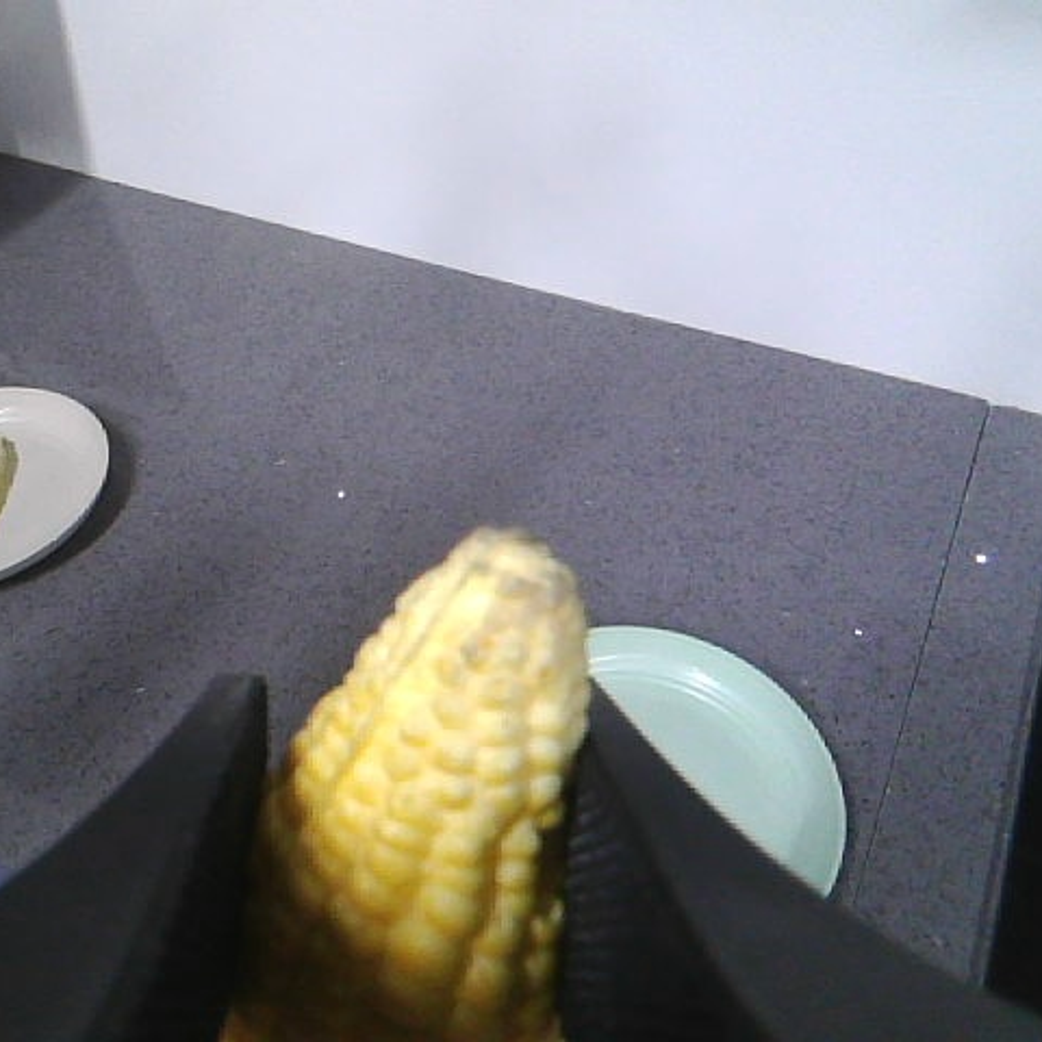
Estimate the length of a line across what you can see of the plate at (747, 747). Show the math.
Real span ≈ 15.6 cm
Endpoints: (626, 626), (844, 844)
Span in pixels = √((844 − 626)² + (844 − 626)²) = 308 px
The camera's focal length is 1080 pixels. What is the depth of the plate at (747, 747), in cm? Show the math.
Distance from the camera = focal length × real span / span in pixels = 1080 × 15.6 / 308 = 54.7 cm
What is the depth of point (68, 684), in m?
0.650
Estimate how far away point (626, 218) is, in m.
0.813
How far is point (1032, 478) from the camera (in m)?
0.710
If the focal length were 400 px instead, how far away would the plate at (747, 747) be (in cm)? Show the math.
Distance from the camera = focal length × real span / span in pixels = 400 × 15.6 / 308 = 20.3 cm
